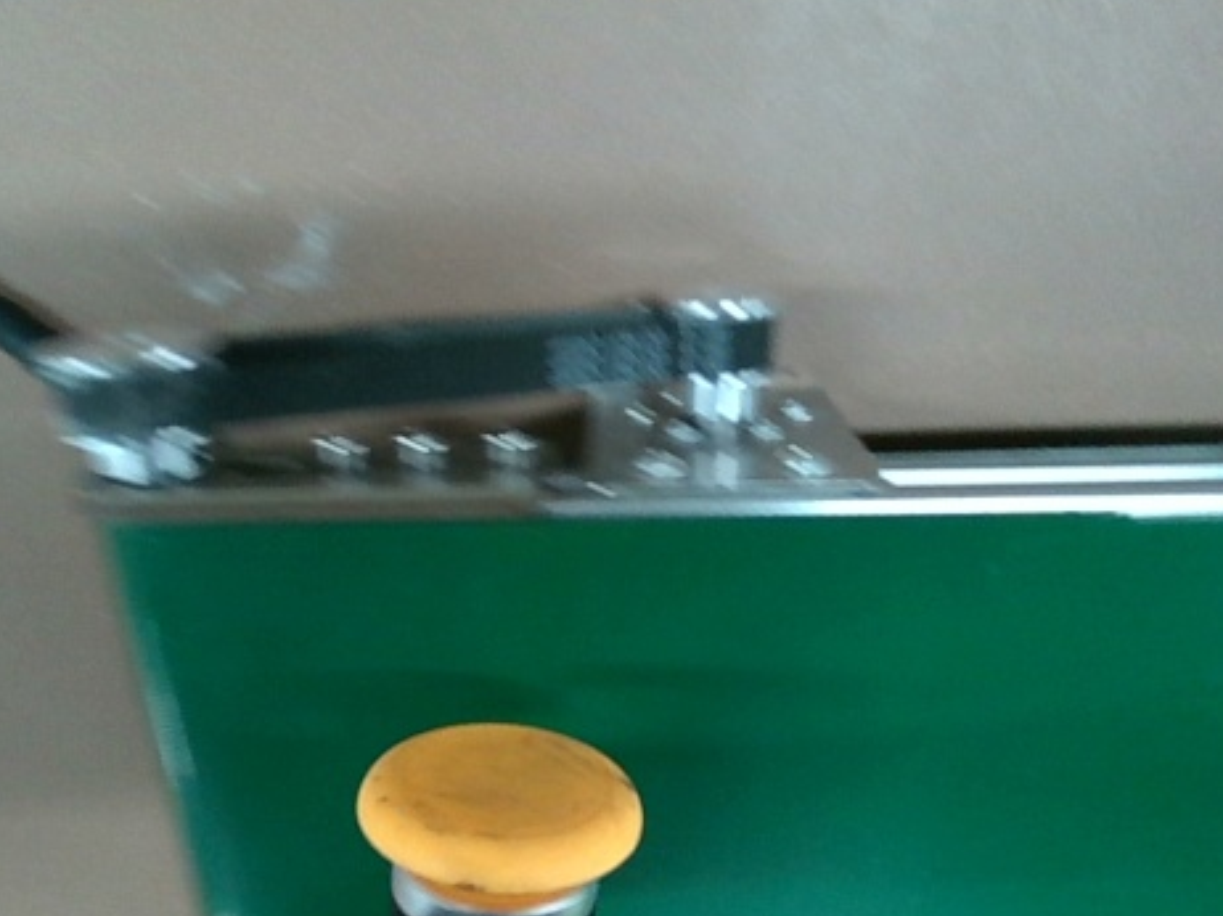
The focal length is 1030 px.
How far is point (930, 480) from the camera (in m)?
0.169
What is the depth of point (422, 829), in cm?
14.3
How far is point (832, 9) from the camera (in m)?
0.192
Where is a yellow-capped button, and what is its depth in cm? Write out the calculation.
Location: (501, 814)
Edges: (358, 816), (641, 816)
Apparent size = 641 - 358 = 283 px
Physical size ≈ 4.1 cm
Depth = focal length · physical size / apparent size = 1030 · 4.1 / 283 = 14.9 cm
